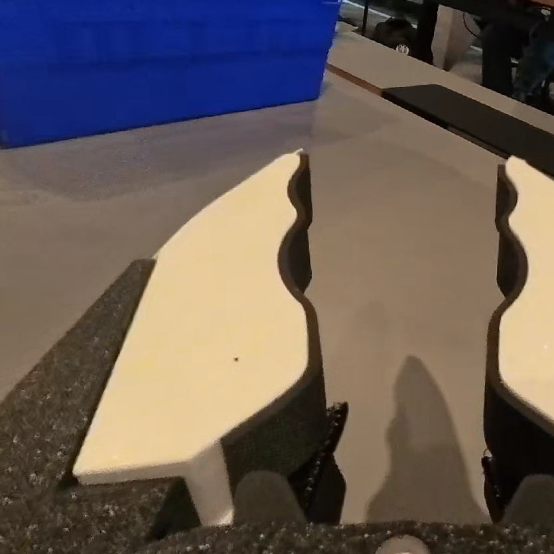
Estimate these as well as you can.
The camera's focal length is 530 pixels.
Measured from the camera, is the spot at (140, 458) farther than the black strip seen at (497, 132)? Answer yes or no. No.
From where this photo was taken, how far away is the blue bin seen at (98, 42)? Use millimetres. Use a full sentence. The camera sees the blue bin seen at (98, 42) at a depth of 357 millimetres.
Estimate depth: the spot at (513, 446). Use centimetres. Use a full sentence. The estimated depth of the spot at (513, 446) from the camera is 7 centimetres.
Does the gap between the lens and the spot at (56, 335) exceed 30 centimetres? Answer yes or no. No.
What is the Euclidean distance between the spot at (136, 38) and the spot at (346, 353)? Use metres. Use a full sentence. The 3D distance between the spot at (136, 38) and the spot at (346, 353) comes to 0.26 metres.
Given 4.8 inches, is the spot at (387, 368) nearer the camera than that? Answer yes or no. No.
